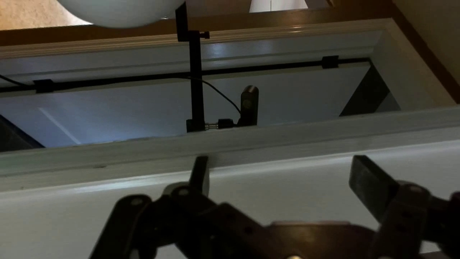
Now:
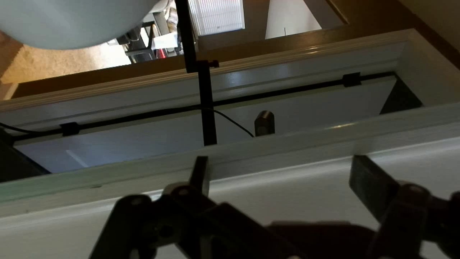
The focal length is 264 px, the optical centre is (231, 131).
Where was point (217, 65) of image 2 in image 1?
[208, 37]
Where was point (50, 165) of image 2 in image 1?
[21, 123]
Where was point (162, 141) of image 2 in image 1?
[141, 106]
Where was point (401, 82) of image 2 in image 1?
[374, 69]
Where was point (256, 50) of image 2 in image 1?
[242, 22]
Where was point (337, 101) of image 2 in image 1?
[314, 81]
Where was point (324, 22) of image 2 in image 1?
[310, 1]
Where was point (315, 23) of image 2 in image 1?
[301, 1]
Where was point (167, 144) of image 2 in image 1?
[146, 110]
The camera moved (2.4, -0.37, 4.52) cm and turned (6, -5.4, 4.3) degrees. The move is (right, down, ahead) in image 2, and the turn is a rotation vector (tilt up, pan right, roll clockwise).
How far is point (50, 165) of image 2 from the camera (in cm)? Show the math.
In image 1: (21, 123)
Lens distortion: small
Without the rotation = (21, 123) rotated by (-6, 5.4, -4.3) degrees = (59, 164)
Parallax in x = 59 - 50 = 9 px, too small to triangulate
Depth by eye ≈ 149.0 cm
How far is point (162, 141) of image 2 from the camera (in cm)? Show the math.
In image 1: (141, 106)
Lens distortion: small
Without the rotation = (141, 106) rotated by (-6, 5.4, -4.3) degrees = (168, 140)
Parallax in x = 168 - 162 = 6 px, too small to triangulate
Depth by eye ≈ 150.8 cm
